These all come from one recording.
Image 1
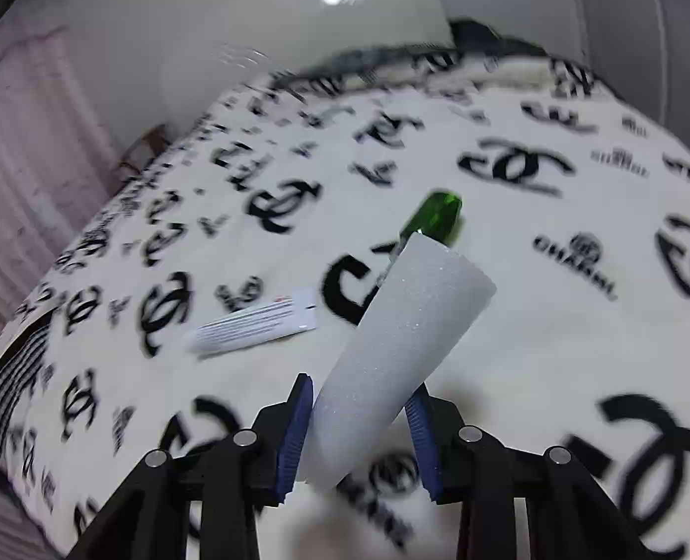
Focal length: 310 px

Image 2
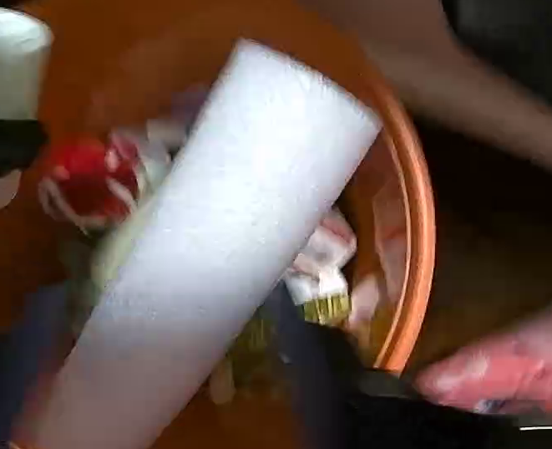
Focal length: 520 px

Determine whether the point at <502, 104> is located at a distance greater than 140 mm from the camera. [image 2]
yes
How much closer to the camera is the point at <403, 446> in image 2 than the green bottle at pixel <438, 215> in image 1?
131 mm
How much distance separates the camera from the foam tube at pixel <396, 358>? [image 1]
approximately 97 mm
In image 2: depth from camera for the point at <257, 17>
approximately 209 mm
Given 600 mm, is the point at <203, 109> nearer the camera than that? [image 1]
no
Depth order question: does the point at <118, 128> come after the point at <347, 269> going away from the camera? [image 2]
yes
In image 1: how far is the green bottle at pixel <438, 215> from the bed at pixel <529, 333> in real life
approximately 104 mm
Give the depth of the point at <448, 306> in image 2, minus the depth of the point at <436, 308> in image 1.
349 mm
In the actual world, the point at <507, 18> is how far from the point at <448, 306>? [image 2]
approximately 361 mm
